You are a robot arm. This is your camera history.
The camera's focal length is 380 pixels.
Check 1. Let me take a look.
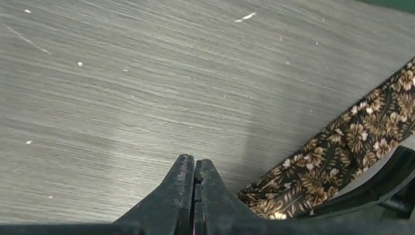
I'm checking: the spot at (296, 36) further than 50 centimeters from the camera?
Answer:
Nope
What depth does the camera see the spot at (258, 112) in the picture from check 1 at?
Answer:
35.7 centimeters
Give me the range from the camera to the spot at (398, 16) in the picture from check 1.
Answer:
43.1 centimeters
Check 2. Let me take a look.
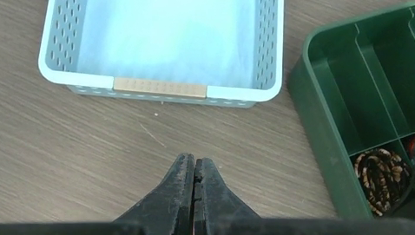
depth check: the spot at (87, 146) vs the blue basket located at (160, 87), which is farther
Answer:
The spot at (87, 146)
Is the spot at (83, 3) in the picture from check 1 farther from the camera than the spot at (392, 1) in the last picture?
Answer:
Nope
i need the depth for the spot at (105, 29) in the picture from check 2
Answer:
41.1 centimeters
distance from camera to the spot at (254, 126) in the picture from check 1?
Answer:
35.4 centimeters
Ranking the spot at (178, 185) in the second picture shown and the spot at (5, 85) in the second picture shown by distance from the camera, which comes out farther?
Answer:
The spot at (5, 85) in the second picture shown
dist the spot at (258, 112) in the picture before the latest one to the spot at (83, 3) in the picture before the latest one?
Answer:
18.2 centimeters
